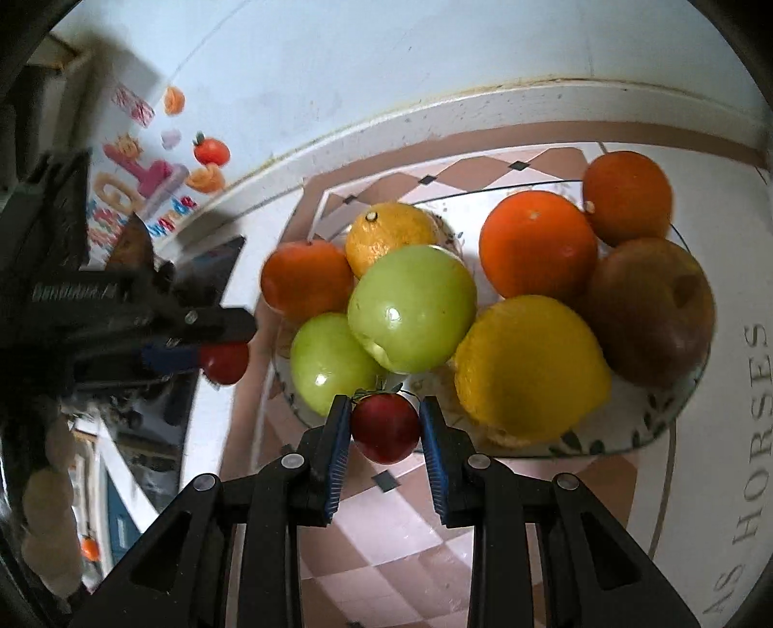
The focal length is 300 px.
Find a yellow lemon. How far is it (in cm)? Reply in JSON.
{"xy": [532, 369], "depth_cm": 8.9}
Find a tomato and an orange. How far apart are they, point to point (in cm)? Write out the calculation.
Tomato: at (385, 421), depth ≈ 11.0 cm
Orange: at (537, 245), depth ≈ 11.7 cm
Gap in the image plane ≈ 9.9 cm
Depth gap = 11.7 − 11.0 = 0.7 cm
Straight-line distance = √(gap in the image plane² + depth gap²) = √(9.9² + 0.7²) = 9.9 cm
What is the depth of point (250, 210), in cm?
40.0
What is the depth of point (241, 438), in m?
0.231
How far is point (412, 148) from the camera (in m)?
0.269
